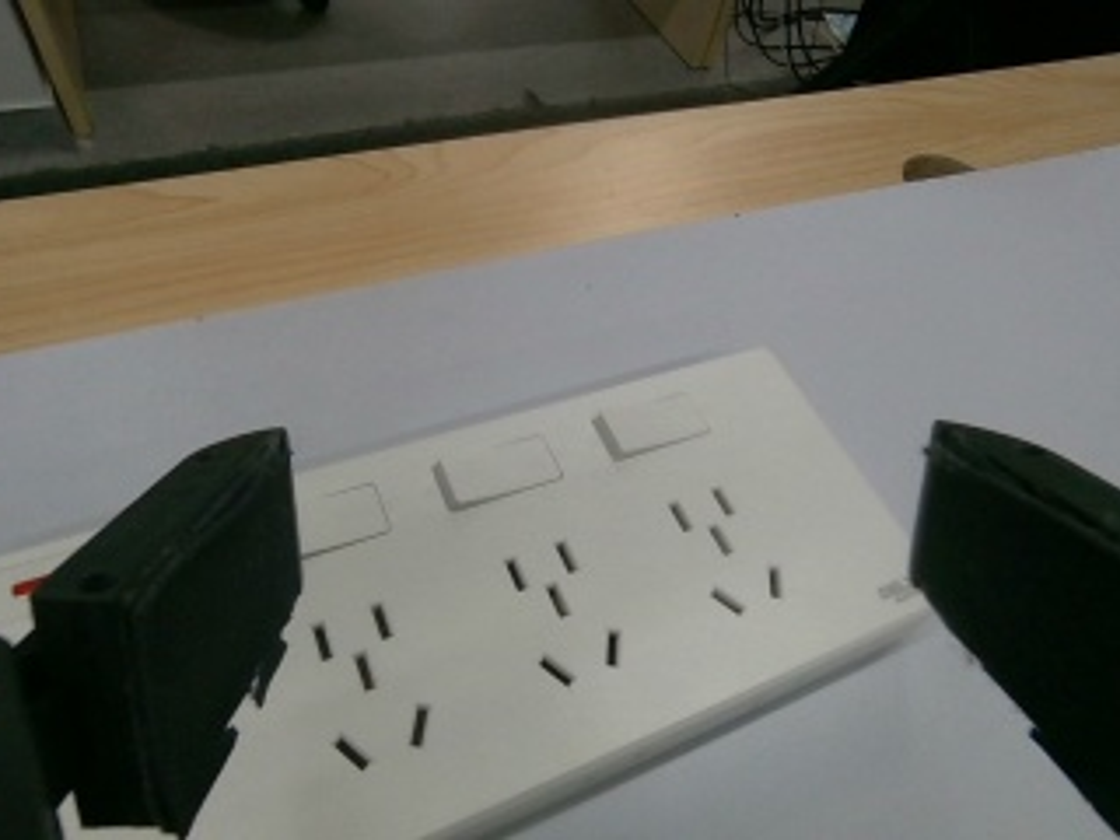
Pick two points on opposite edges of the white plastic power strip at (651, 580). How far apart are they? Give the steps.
True span ≈ 15.3 cm
Edges: (276, 685), (889, 514)
Span in pixels = √((889 − 276)² + (685 − 514)²) = 636 px
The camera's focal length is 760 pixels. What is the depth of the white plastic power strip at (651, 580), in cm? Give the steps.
Distance from the camera = focal length × true span / span in pixels = 760 × 15.3 / 636 = 18.3 cm
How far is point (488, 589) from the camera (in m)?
0.170
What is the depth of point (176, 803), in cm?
6.7
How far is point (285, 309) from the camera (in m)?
0.243
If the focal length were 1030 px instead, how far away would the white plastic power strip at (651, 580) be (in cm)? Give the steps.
Distance from the camera = focal length × true span / span in pixels = 1030 × 15.3 / 636 = 24.8 cm
